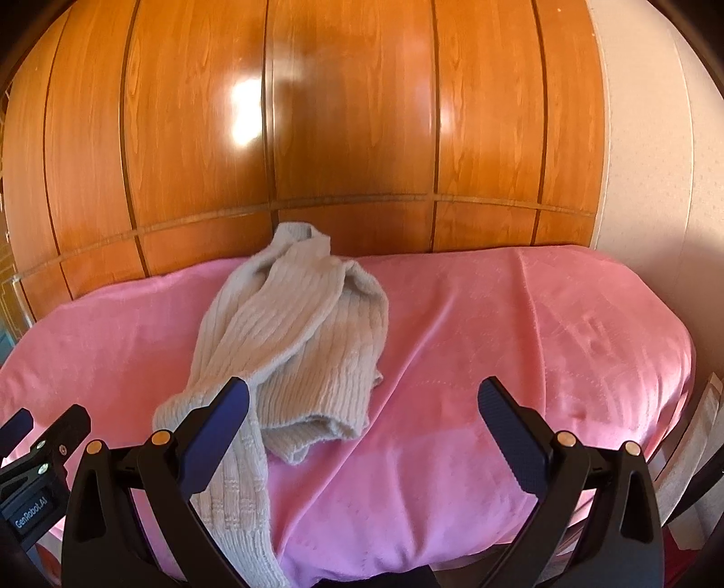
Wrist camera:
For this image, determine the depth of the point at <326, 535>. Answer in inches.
6.5
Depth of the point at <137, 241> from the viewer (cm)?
54.2
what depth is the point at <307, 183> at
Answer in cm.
57.9
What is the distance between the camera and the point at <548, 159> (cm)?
61.6
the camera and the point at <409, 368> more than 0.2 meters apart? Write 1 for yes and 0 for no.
1
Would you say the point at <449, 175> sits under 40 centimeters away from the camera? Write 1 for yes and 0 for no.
0
